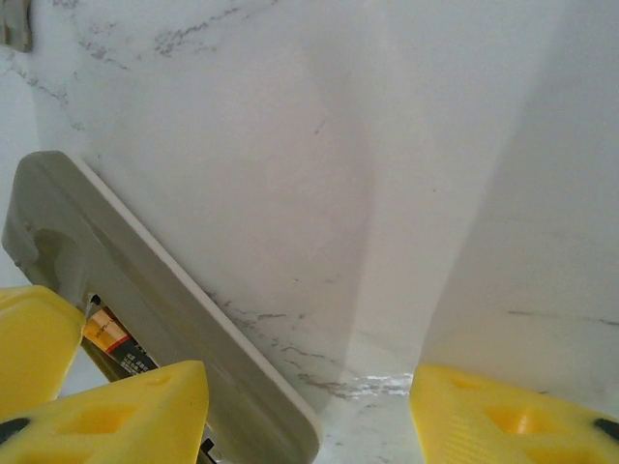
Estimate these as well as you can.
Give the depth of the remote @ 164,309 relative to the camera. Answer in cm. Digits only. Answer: 9.9
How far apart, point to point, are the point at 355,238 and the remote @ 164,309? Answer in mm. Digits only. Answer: 53
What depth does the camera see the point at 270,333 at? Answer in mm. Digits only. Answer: 112
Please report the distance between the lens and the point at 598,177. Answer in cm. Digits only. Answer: 6.7
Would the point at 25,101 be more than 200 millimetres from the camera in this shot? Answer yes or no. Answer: no
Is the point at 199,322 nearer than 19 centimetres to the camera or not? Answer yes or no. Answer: yes
